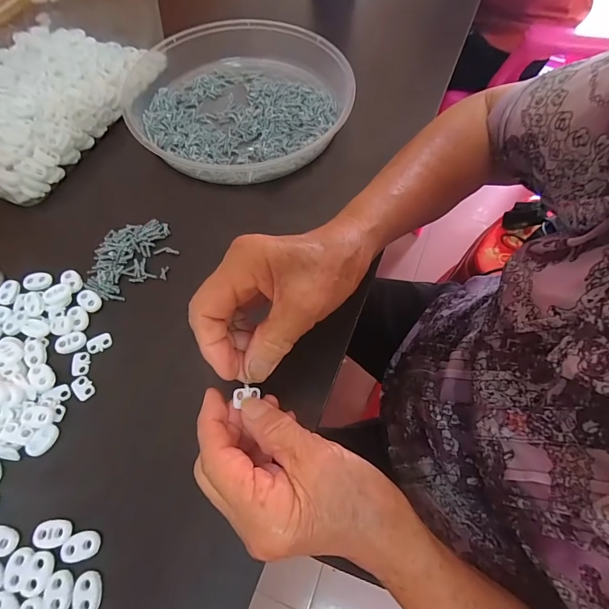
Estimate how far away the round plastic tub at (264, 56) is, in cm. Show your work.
Endpoints: (125, 108), (352, 107)
Real size ≈ 24.6 cm
Apparent size = √((352 - 125)² + (108 - 107)²) = 227 px
Focal length ≈ 380 px
Depth = focal length × real size / apparent size = 380 × 24.6 / 227 = 41.2 cm
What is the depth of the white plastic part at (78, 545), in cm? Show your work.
Endpoints: (60, 553), (101, 539)
Real size ≈ 2.7 cm
Apparent size = √((101 - 60)² + (553 - 539)²) = 43 px
Depth = focal length × real size / apparent size = 380 × 2.7 / 43 = 23.9 cm
